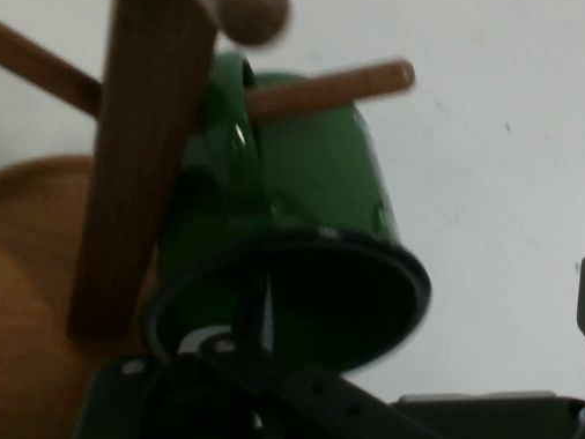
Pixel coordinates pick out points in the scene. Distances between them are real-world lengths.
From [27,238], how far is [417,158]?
22.3cm

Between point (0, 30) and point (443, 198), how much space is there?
287 mm

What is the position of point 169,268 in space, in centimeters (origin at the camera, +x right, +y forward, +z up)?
(-3.5, 19.8, -1.4)

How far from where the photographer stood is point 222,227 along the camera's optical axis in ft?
0.619

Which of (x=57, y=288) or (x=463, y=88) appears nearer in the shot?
(x=57, y=288)

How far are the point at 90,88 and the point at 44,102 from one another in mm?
185

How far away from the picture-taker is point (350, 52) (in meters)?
0.440

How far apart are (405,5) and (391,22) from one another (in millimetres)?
25

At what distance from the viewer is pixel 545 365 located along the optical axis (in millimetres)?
364

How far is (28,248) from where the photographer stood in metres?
0.289

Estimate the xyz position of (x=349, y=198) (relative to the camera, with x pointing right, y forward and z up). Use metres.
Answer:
(0.016, 0.196, 0.006)

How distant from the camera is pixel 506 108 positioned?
1.514 ft

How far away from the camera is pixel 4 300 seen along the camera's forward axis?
27.6cm

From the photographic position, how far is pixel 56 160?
0.307 m

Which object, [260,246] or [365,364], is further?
[365,364]

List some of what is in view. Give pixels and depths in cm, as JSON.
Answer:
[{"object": "peg", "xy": [334, 87], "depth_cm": 18.2}, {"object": "green mug", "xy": [315, 176], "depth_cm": 19.4}]

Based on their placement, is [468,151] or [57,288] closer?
[57,288]

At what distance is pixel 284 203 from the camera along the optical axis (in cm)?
18.7
